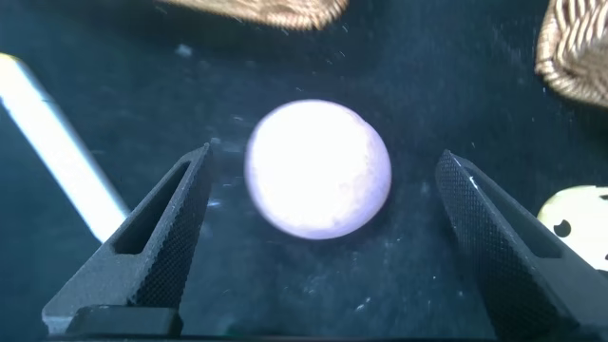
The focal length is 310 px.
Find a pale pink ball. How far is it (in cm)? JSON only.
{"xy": [317, 161], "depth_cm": 12.9}
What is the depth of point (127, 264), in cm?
7.5
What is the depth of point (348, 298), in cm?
17.1
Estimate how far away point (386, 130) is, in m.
0.170
